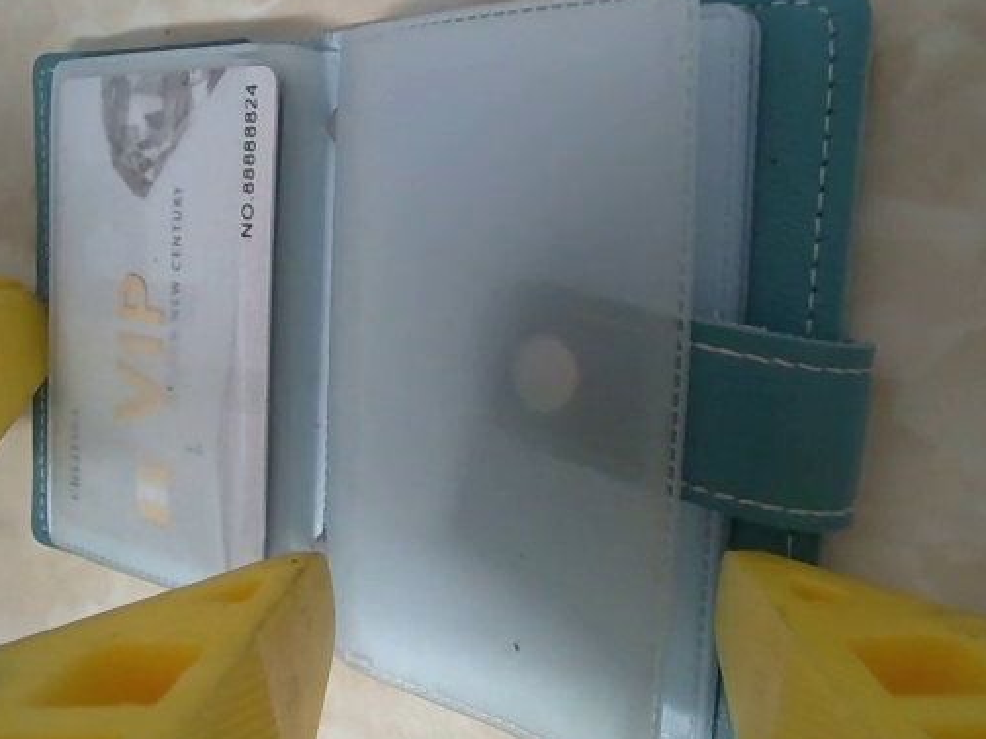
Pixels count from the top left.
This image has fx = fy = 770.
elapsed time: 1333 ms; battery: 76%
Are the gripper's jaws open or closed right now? The yellow jaws are open, with a wide gap between them.
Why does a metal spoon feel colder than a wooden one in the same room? Metal conducts heat away from your hand faster than wood does, so it feels colder.
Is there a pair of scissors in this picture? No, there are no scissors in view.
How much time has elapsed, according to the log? 1333 ms
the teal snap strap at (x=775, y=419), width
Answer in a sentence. It measures about 0.8 in.
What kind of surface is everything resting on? It's resting on a beige surface with a soft, mottled pattern.
